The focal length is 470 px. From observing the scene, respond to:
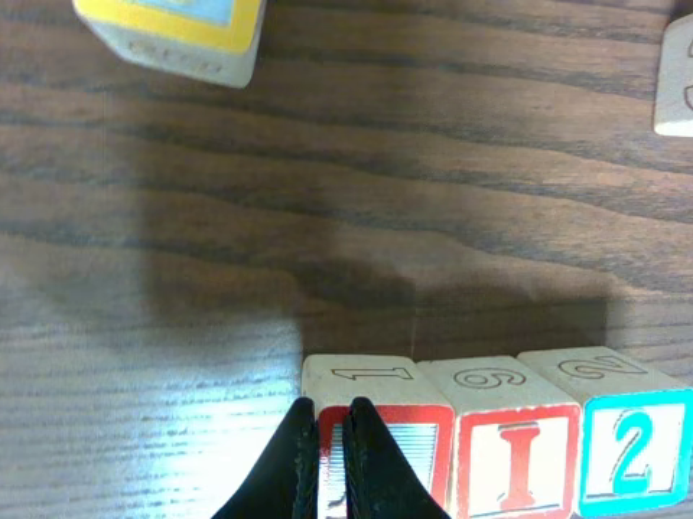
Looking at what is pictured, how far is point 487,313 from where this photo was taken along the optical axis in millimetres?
131

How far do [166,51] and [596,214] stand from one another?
11.6cm

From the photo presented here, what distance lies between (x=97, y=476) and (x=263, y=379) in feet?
0.160

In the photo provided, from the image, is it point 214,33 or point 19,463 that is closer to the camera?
point 214,33

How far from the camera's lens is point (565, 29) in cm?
12.3

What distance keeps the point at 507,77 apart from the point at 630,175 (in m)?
0.046

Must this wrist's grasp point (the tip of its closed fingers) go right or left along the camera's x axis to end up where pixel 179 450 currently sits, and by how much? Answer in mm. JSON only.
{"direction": "left", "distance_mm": 38}

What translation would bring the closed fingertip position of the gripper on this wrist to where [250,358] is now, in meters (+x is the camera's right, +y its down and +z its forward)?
(-0.020, -0.008, 0.024)

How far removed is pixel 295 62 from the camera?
111 millimetres

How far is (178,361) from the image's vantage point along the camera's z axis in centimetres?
11.6

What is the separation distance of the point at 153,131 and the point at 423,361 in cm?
9.0

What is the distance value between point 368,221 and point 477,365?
0.157 feet

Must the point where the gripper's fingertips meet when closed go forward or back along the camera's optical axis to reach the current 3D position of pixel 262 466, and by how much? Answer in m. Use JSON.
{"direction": "back", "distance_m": 0.026}

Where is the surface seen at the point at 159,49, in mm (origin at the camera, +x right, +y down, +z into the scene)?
(-36, -40, 88)

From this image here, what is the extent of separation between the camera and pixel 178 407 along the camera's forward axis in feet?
0.387

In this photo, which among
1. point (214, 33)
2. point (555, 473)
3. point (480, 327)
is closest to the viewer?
point (214, 33)

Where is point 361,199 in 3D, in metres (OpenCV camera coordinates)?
(0.004, -0.015, 0.119)

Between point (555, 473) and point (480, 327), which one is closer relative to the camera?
point (555, 473)

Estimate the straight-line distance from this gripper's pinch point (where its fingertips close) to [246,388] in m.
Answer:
0.033

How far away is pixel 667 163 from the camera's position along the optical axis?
13.5 centimetres

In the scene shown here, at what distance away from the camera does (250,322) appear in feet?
0.388

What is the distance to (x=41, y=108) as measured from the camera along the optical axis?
4.00 inches

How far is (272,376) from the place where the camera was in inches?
4.78

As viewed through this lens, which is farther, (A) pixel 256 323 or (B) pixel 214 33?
(A) pixel 256 323

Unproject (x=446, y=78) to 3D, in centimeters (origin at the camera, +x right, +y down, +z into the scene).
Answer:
(2.5, -4.6, 11.9)

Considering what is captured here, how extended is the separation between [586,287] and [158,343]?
118 millimetres

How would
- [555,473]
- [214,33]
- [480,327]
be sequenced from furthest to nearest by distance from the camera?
[480,327], [555,473], [214,33]
